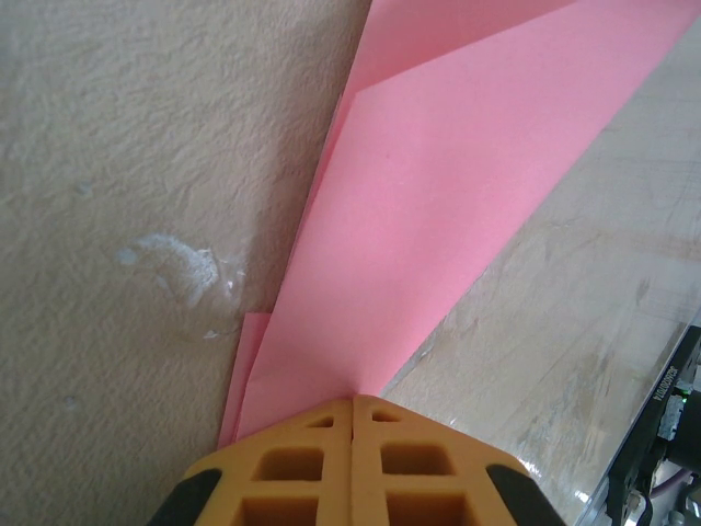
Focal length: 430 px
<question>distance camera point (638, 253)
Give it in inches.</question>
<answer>In this image, the depth of point (638, 253) is roughly 8.9 in.</answer>
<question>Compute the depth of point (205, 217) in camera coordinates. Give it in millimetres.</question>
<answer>In camera coordinates, point (205, 217) has a depth of 64 mm.</answer>
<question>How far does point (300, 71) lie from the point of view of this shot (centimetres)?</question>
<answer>In this image, the depth of point (300, 71) is roughly 7.0 cm.</answer>
